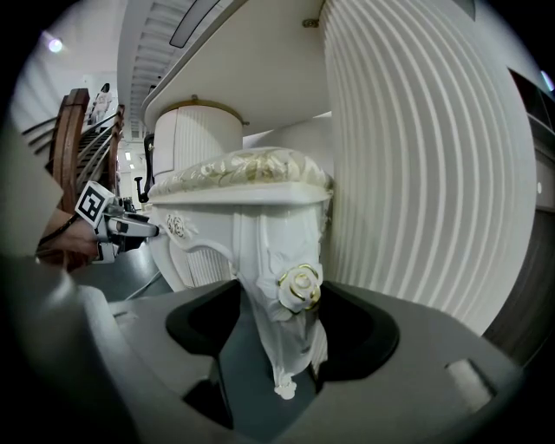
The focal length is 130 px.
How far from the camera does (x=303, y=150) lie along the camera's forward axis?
1.812 ft

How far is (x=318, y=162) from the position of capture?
0.529 m

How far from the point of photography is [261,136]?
2.133ft

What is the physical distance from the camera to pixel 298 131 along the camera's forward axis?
0.544 meters

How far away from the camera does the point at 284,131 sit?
1.904 ft
